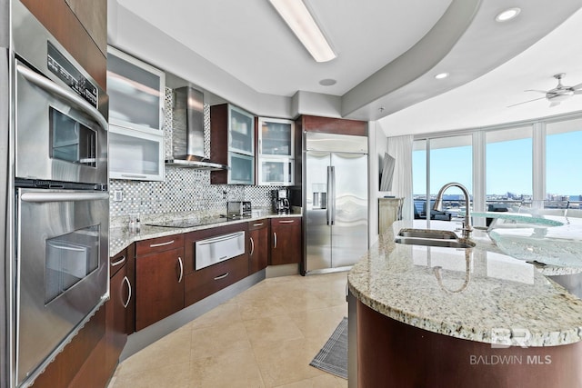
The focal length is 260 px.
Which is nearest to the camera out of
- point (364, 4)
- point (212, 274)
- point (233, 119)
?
point (364, 4)

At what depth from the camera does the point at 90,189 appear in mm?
1021

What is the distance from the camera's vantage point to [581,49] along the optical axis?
105 inches

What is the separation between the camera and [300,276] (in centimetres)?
379

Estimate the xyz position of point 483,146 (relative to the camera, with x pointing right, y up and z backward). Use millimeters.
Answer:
(4418, 1086, -5906)

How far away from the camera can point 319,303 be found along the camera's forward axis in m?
2.85

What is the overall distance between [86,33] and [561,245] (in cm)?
225

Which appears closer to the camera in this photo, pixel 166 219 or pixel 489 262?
pixel 489 262

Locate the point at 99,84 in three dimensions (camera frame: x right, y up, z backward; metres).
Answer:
(-0.88, 0.50, -1.18)

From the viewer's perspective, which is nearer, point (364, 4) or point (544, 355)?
point (544, 355)

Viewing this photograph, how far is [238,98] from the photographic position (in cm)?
336

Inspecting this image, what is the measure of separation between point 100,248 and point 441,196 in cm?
189

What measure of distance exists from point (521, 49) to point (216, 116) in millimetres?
3139

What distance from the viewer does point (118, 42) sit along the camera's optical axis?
2051 millimetres

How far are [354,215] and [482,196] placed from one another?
3.90 metres

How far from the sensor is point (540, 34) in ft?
6.25

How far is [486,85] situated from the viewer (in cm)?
357

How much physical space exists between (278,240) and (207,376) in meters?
2.10

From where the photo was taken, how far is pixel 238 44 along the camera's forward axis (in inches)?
103

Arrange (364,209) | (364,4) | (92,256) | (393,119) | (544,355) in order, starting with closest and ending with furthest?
(544,355)
(92,256)
(364,4)
(364,209)
(393,119)

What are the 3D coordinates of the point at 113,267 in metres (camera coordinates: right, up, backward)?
(-1.09, -0.45, -1.58)

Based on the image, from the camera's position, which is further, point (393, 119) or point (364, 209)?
point (393, 119)

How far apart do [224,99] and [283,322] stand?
8.61ft
